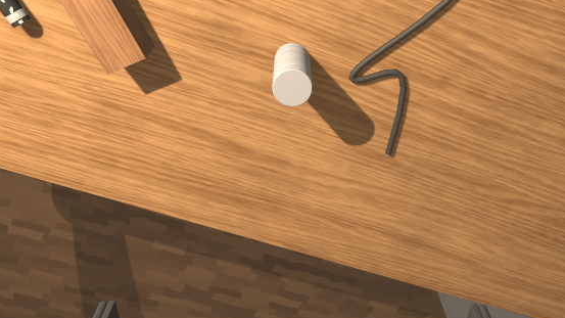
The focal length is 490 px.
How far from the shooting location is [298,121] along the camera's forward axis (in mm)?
410

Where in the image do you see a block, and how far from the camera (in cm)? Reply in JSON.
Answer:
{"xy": [100, 13], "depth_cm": 33.8}

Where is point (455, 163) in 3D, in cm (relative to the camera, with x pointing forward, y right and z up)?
(42.9, 15.3, -0.4)

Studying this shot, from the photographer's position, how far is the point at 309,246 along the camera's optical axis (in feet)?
1.578

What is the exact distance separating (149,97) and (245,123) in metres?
0.081

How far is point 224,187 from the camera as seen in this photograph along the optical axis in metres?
0.446

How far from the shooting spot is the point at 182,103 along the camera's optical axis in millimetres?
403

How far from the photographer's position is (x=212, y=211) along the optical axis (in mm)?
460

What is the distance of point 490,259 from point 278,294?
124.4cm

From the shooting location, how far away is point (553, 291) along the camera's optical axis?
509 mm

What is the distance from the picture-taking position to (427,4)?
35.8 cm

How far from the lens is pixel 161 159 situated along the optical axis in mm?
431

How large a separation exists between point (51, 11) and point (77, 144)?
0.374 feet

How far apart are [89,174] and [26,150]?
0.056 metres

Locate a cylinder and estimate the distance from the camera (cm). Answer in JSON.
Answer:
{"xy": [292, 75], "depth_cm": 32.8}

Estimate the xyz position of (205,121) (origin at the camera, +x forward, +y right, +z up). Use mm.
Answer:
(411, -64, 32)
